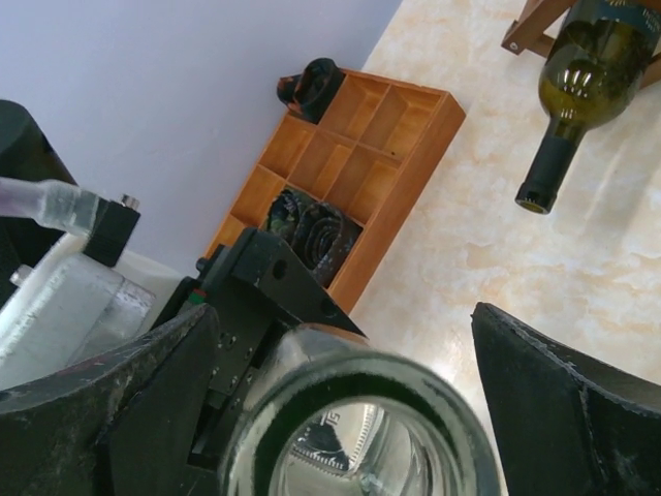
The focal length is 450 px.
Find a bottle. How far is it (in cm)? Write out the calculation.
Location: (599, 59)
Endpoints: (539, 86), (612, 118)
Size in pixels = sqrt((612 - 539)^2 + (118 - 86)^2) = 80 px
Real size ≈ 6.2 cm
Depth = focal length * real size / size in pixels = 450 * 6.2 / 80 = 34.9 cm
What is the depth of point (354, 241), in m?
0.495
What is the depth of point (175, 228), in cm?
64.0
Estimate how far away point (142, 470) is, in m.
0.094
